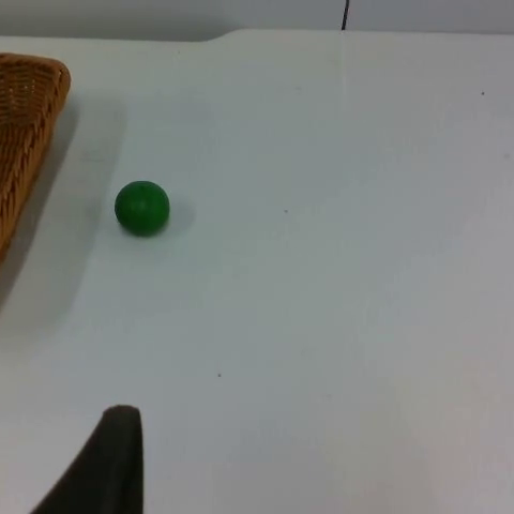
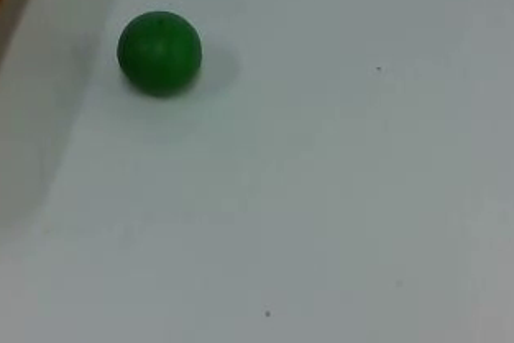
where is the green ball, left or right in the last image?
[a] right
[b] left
[b] left
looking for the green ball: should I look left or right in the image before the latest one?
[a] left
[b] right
[a] left
